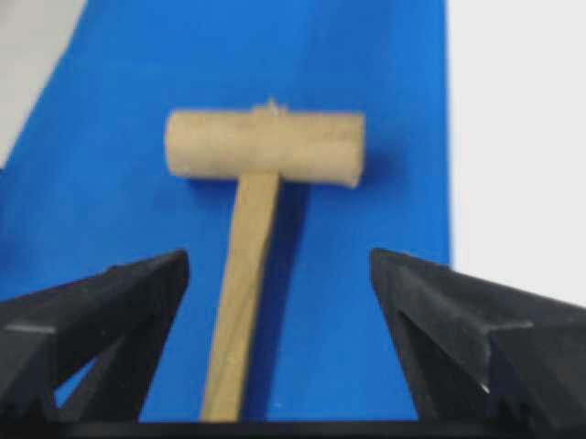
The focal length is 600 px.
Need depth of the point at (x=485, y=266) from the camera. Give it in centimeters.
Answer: Approximately 30.5cm
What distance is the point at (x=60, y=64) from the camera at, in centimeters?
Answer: Approximately 42.2cm
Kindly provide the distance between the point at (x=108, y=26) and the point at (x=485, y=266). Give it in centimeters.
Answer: Approximately 31.6cm
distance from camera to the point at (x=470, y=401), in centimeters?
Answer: Approximately 11.5cm
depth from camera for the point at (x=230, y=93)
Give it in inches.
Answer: Approximately 14.9in
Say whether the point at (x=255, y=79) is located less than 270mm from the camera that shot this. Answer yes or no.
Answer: No
